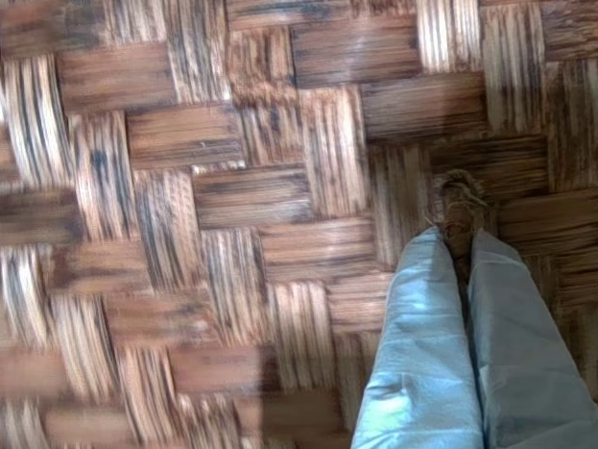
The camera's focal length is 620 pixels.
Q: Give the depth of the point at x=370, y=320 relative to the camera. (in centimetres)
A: Roughly 13.8 cm from the viewpoint.
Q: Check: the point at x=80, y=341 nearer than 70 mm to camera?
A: no
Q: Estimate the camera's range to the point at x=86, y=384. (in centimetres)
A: Depth: 15.2 cm.
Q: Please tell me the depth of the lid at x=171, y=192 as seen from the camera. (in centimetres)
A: 13.8 cm or so.
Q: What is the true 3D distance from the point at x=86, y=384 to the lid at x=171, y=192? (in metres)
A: Just about 0.050 m.
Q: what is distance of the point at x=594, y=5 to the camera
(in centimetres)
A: Somewhere near 12.1 cm.
